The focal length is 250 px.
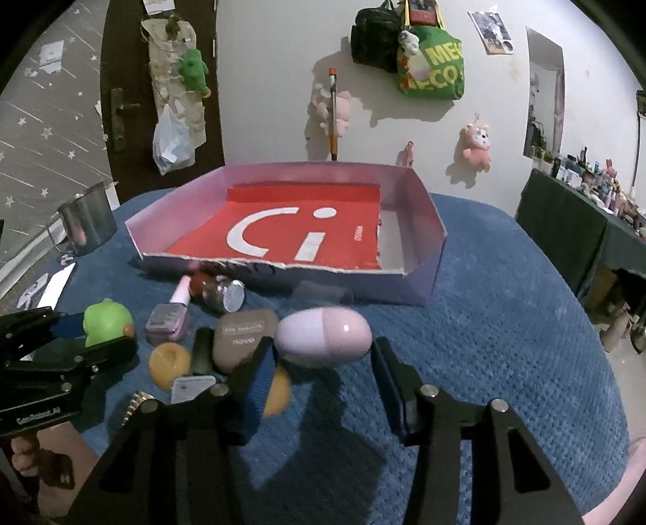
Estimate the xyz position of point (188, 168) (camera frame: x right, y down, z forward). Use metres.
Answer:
(-0.666, -0.483, 1.049)

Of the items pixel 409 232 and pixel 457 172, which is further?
pixel 457 172

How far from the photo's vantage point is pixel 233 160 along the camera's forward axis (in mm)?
1367

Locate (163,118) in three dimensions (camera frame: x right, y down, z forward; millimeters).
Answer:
(-658, -617, 750)

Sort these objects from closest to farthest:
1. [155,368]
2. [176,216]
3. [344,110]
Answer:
[155,368] < [176,216] < [344,110]

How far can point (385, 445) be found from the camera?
10.7 cm

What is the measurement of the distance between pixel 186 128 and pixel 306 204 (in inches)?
33.04

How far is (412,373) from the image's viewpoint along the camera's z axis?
8.0 cm

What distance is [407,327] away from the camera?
7.03 inches

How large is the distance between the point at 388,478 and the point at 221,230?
13.09 inches

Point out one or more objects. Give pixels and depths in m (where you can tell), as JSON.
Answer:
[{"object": "metal mug", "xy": [87, 222]}, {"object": "red floor", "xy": [281, 225], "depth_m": 0.329}]

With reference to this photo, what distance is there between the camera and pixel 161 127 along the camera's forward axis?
2.462 feet

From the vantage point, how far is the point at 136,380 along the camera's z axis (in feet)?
0.440

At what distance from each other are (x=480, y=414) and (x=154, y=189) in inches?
45.38

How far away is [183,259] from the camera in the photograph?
0.199m

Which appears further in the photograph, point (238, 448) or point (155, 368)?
point (155, 368)

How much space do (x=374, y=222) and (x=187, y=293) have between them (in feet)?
0.780

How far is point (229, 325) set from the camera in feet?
0.531
